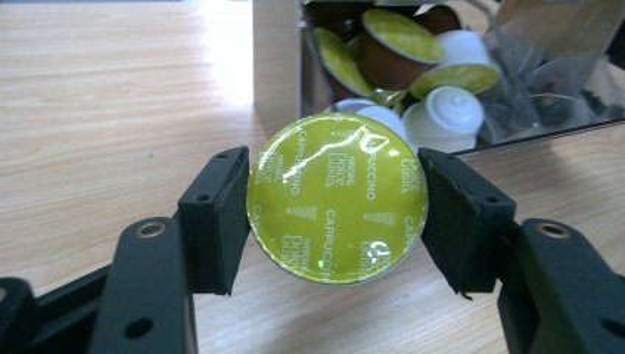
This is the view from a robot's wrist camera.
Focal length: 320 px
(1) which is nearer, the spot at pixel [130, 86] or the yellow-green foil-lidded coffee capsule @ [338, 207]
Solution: the yellow-green foil-lidded coffee capsule @ [338, 207]
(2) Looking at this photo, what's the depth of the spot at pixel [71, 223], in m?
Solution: 0.194 m
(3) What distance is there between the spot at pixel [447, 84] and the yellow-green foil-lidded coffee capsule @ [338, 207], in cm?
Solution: 16.1 cm
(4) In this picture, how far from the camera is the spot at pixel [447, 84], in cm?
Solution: 20.7 cm
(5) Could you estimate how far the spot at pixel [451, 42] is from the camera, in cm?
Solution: 19.5 cm
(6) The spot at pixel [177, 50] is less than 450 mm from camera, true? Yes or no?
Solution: yes
